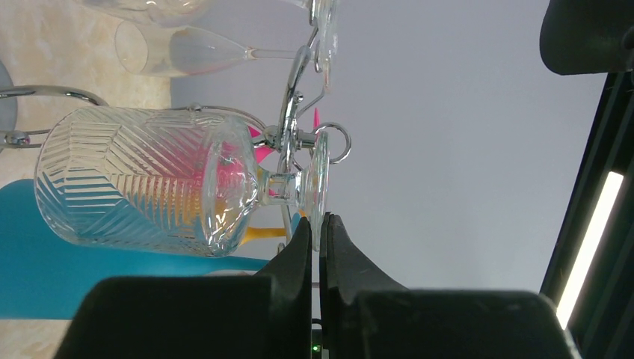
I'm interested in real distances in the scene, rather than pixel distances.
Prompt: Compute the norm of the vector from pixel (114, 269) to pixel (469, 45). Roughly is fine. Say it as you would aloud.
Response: Seventy-four centimetres

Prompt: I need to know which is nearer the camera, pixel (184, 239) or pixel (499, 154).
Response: Pixel (184, 239)

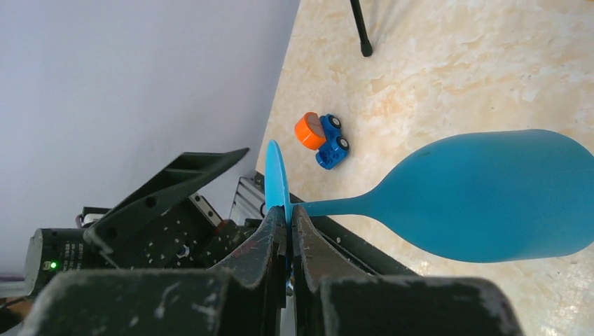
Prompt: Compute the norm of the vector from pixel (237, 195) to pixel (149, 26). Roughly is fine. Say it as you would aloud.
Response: Forty-five centimetres

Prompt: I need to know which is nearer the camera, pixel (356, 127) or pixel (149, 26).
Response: Pixel (356, 127)

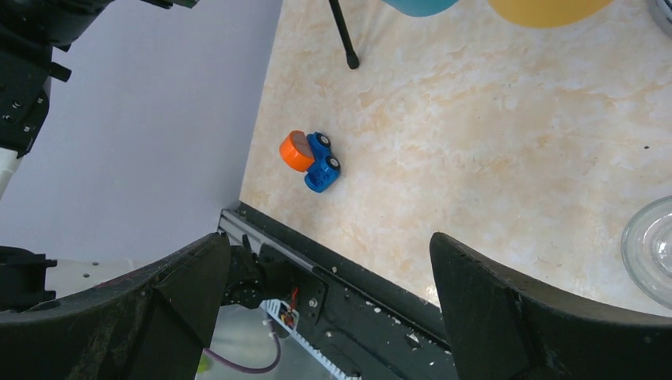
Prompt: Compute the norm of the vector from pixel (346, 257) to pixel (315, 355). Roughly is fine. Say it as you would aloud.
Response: Seventeen centimetres

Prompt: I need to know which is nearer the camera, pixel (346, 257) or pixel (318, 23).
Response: Pixel (346, 257)

